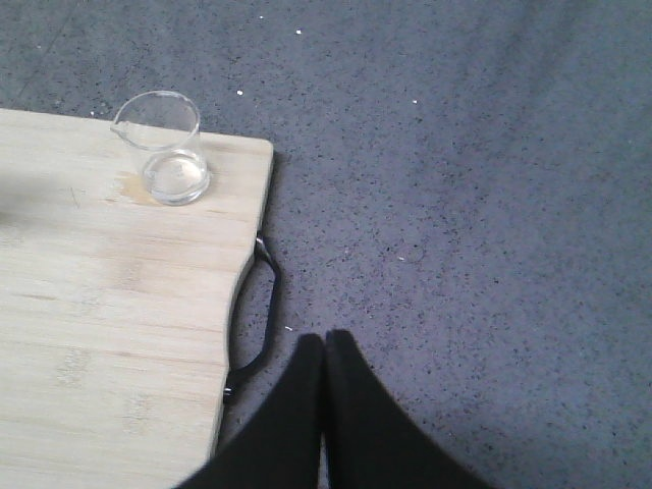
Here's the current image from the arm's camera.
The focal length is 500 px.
Q1. Which is farther out, point [105, 420] or point [154, 184]?
A1. point [154, 184]

Q2. For this image, is point [261, 265] less than 20cm away from the camera?
A2. no

Q3. Can you tell me which is farther away, point [46, 346] or point [16, 88]?
A3. point [16, 88]

Q4. Give the depth of point [162, 356] relative to the camera. A rough figure will do.
A4. around 28cm

Q5. What depth does the camera see point [397, 124] at? A rough figure will do.
A5. around 42cm

Q6. Distance from point [154, 184] to point [397, 124]? A rough figure will do.
A6. around 21cm

